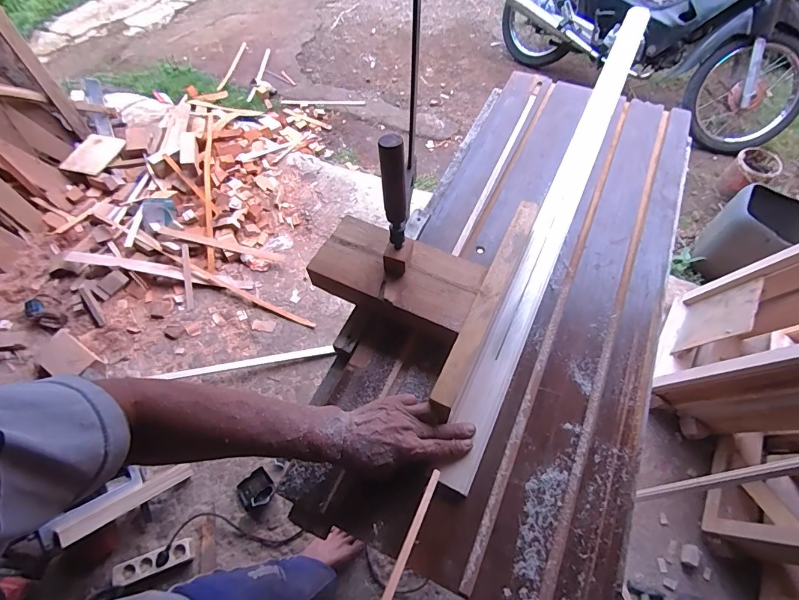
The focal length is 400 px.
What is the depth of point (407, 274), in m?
0.591
